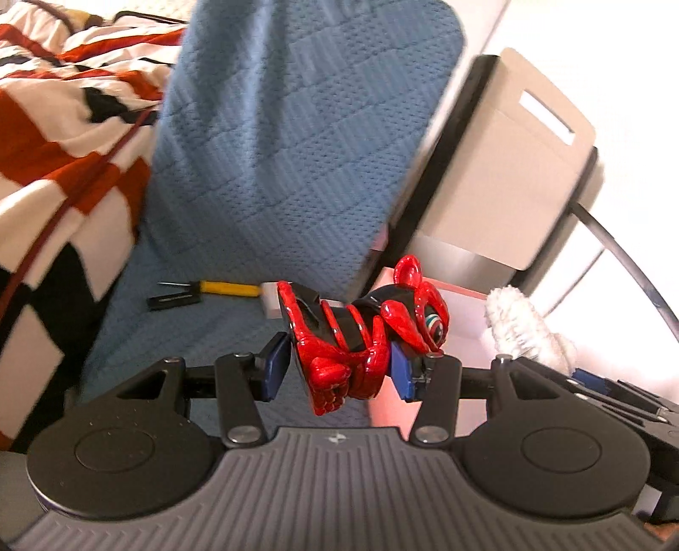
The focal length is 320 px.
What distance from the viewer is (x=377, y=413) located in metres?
0.395

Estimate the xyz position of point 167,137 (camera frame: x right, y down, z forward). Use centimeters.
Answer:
(-22.8, -16.9, 34.6)

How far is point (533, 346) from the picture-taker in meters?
0.165

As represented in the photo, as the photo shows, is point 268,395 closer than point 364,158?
Yes

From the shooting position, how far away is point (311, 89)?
354 mm

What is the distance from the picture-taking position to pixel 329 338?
12.8 centimetres

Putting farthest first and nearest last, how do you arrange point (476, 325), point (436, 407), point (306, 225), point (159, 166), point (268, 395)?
point (476, 325) > point (306, 225) > point (159, 166) > point (268, 395) > point (436, 407)

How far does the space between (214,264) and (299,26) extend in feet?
1.184

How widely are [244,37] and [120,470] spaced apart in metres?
0.417

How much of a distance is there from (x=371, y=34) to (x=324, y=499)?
17.09 inches

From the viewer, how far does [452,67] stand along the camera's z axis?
0.344 metres

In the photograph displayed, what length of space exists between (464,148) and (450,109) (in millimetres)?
63

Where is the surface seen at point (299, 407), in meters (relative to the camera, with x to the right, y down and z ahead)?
(-0.053, 0.182, 0.375)

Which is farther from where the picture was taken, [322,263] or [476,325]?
[476,325]

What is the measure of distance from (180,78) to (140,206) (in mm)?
195

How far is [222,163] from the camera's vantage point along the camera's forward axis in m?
0.388

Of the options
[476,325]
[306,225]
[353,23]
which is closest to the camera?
[353,23]

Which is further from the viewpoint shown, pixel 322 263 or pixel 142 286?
pixel 322 263

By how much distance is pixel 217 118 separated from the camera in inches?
13.90

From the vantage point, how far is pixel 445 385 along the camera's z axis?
8.1cm

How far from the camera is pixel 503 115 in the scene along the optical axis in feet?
1.295

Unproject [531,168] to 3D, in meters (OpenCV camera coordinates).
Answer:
(0.328, -0.167, 0.452)

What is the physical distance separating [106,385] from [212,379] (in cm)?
32.1
